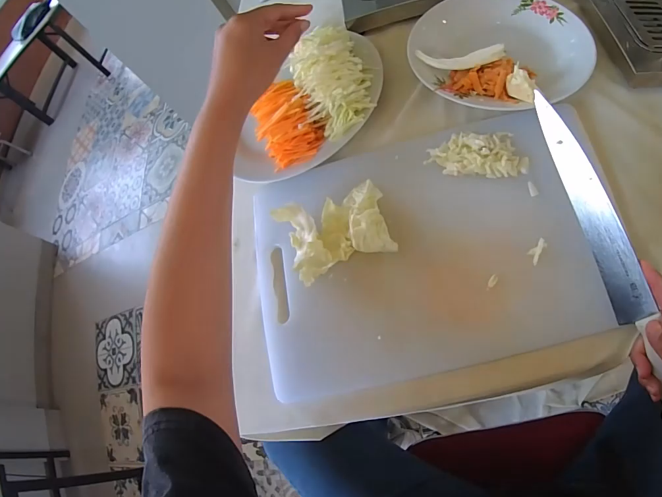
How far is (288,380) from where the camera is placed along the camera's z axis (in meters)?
0.37

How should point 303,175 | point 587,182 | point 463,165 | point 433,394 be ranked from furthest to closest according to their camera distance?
point 303,175 → point 463,165 → point 433,394 → point 587,182

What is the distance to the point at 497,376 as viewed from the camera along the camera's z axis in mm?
301

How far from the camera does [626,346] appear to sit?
26.2 cm

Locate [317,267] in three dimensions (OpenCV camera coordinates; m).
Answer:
(-0.013, 0.017, 0.372)

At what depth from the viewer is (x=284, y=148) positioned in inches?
16.95

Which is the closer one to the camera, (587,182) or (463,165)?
(587,182)

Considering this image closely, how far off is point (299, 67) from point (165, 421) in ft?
1.20

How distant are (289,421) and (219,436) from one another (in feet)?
0.38

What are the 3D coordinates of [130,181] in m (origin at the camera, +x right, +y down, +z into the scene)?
(-1.019, -0.348, 1.838)

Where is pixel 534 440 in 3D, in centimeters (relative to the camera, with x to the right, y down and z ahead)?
(29.2, 28.6, 49.6)

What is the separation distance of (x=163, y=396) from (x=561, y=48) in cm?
49.9

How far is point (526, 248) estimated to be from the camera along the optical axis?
315mm

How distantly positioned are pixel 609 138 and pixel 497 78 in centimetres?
12.8

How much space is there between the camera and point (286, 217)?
1.281 feet

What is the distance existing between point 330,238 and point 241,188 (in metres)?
0.14

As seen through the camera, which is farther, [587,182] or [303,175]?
[303,175]

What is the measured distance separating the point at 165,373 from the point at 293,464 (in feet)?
0.92

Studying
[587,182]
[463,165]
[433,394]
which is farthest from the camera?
[463,165]

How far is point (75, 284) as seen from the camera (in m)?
1.81

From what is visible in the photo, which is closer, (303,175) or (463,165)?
(463,165)

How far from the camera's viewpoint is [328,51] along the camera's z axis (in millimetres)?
408

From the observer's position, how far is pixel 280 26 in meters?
0.34
